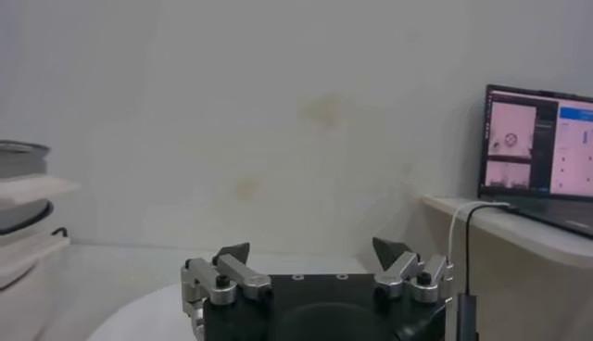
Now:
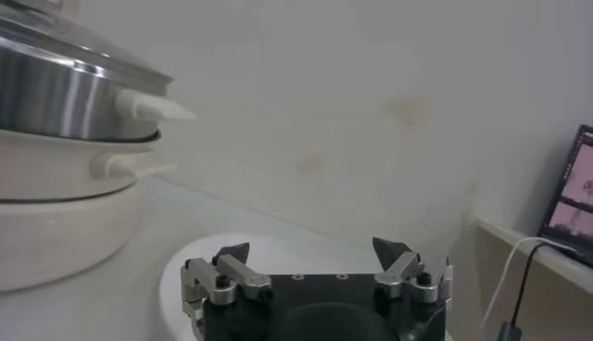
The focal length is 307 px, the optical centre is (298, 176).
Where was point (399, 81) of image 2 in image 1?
[309, 85]
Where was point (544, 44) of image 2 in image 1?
[432, 20]
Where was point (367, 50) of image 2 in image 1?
[270, 64]
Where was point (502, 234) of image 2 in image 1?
[443, 206]
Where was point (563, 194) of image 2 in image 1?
[489, 152]
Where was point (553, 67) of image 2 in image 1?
[447, 38]
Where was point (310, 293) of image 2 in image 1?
on the gripper
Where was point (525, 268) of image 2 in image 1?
[466, 234]
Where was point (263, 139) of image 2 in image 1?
[191, 175]
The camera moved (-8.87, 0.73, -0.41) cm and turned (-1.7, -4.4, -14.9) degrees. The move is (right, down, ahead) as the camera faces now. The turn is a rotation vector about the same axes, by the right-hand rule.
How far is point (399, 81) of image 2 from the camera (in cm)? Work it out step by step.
Same point in image 1: (309, 85)
Lens distortion: small
Corrected for the turn = (309, 85) rotated by (1.7, 4.4, 14.9) degrees = (357, 83)
Disparity in x = 357 - 399 = -42 px
Pixels from centre = 357 - 298 = 59 px
Depth = (focal length * move right - pixels from centre * move ahead) / disparity = (307 * (-8.87) - 59 * (-0.41)) / (-42) = (-2723.09 - (-24.19)) / (-42) = -2698.9 / (-42) = 64.3 cm
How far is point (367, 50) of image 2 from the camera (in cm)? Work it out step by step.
Same point in image 1: (270, 64)
Lens distortion: small
Corrected for the turn = (270, 64) rotated by (1.7, 4.4, 14.9) degrees = (324, 53)
Disparity in x = 324 - 367 = -43 px
Pixels from centre = 324 - 298 = 26 px
Depth = (focal length * move right - pixels from centre * move ahead) / disparity = (307 * (-8.87) - 26 * (-0.41)) / (-43) = (-2723.09 - (-10.66)) / (-43) = -2712.43 / (-43) = 63.1 cm
